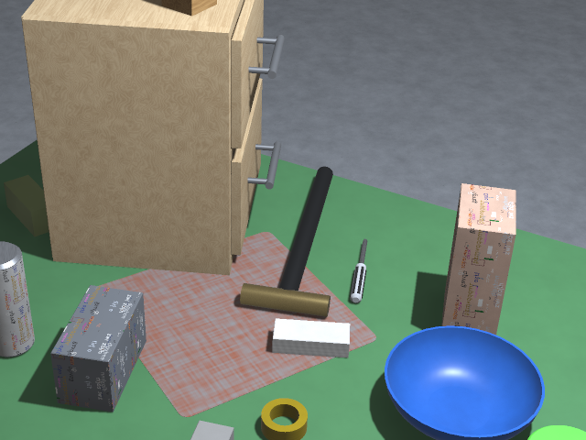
Does the block at (311, 337) surpass 0.086 metres in width? Yes or no?
No.
Can you see whether the hammer at (297, 262) or the roll of tape at (287, 411) is farther from the camera?
The hammer.
Work out how long the block at (311, 337) is. Answer in m.
About 0.09 metres.
Distance between the block at (311, 337) and the hammer at (297, 262) please
Answer in m.
About 0.14 metres.
